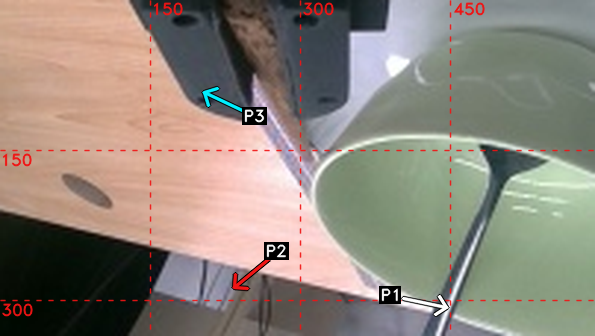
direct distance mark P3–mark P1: 168 millimetres
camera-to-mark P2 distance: 1965 millimetres
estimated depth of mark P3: 99 millimetres
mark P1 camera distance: 239 millimetres
